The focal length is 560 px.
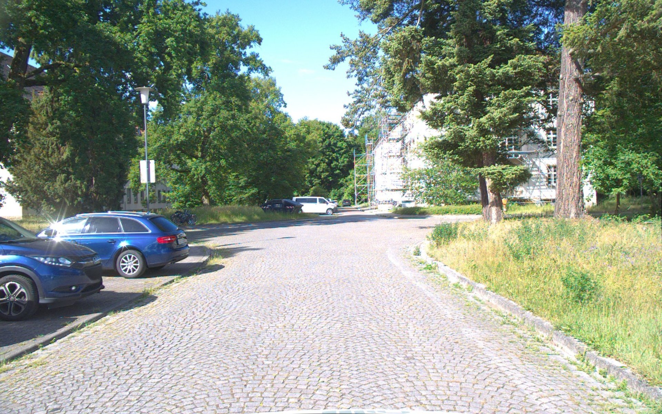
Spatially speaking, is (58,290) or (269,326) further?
(58,290)

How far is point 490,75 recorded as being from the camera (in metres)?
19.4

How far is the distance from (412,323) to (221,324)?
254 centimetres

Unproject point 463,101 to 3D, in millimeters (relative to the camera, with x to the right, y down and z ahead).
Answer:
(4435, -3384, 19406)

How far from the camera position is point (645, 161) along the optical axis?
709 inches

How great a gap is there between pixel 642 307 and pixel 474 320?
218 centimetres

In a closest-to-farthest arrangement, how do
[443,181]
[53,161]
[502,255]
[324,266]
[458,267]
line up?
1. [502,255]
2. [458,267]
3. [324,266]
4. [53,161]
5. [443,181]

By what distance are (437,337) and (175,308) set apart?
14.6 feet

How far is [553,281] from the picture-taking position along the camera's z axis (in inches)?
329

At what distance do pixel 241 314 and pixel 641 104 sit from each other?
17.9 m

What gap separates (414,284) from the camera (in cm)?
1048

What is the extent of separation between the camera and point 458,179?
48.9 m

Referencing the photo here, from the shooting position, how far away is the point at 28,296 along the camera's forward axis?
26.5ft

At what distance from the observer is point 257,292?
999cm

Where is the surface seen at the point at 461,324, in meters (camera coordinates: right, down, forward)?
(1.62, 1.49, 7.21)

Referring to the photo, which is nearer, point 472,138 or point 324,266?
point 324,266

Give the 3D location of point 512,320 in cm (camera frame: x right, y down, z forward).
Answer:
(237, 150, 750)

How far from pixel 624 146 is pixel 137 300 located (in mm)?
16917

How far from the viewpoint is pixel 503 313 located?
7927 millimetres

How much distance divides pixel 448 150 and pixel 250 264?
9.49m

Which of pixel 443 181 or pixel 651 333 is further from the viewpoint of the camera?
pixel 443 181

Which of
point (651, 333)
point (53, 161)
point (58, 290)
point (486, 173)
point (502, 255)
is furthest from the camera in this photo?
point (53, 161)

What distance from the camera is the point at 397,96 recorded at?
2162 centimetres
